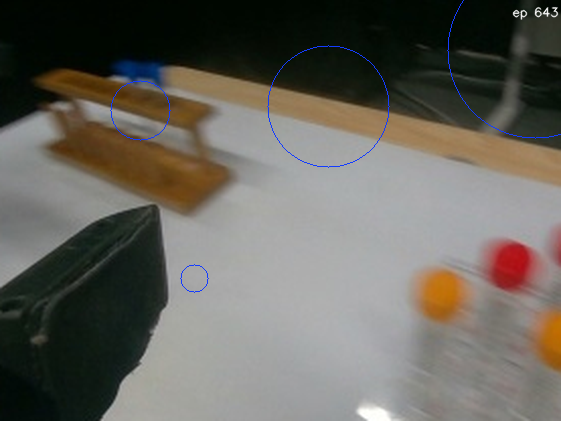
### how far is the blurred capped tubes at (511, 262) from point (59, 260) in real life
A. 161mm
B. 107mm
A

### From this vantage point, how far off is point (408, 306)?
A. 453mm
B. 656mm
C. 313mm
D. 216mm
C

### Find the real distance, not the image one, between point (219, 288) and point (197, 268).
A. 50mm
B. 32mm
B

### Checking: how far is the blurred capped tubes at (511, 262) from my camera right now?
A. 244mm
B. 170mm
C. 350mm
B

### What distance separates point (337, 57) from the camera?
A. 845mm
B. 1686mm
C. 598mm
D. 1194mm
B

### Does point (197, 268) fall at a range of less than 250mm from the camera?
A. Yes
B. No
B

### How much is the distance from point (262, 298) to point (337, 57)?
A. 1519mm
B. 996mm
A

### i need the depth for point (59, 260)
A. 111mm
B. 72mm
B

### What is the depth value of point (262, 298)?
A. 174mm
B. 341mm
B

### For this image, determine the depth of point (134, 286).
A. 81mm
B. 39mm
A

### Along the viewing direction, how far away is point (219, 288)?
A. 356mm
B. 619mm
A

